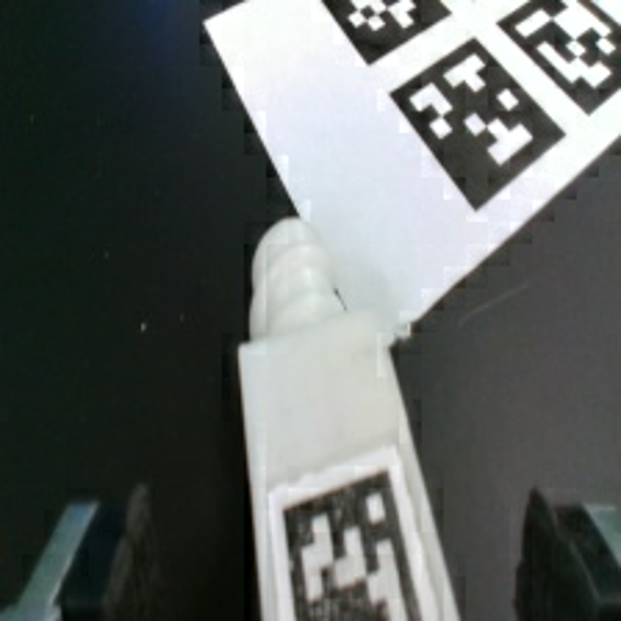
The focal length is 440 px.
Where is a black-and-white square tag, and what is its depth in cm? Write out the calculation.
Position in the image: (480, 126)
Endpoints: (432, 154), (515, 84)
Size in pixels = sqrt((515 - 432)**2 + (154 - 84)**2) = 109 px
Real size ~ 4.4 cm
Depth = focal length * real size / size in pixels = 440 * 4.4 / 109 = 17.8 cm
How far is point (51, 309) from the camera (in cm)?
13.7
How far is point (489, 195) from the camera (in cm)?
15.3
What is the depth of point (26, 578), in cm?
10.4
